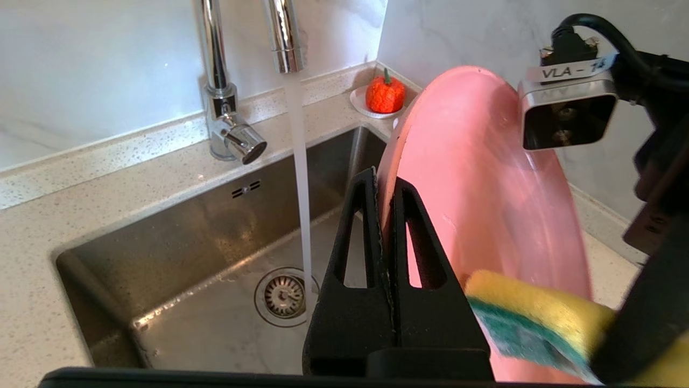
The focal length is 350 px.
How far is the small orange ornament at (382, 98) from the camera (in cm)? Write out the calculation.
Actual size ~ 7.6 cm
Edges: (371, 110), (399, 81)
Size in pixels = sqrt((399 - 371)**2 + (110 - 81)**2) = 40 px
Distance = focal length * actual size / size in pixels = 350 * 7.6 / 40 = 66.5 cm
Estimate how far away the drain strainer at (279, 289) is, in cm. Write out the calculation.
Actual size ~ 11.4 cm
Edges: (279, 268), (281, 326)
Size in pixels = sqrt((281 - 279)**2 + (326 - 268)**2) = 58 px
Distance = focal length * actual size / size in pixels = 350 * 11.4 / 58 = 68.8 cm
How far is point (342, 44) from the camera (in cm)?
66.6
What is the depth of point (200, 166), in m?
0.539
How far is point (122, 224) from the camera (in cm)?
46.2
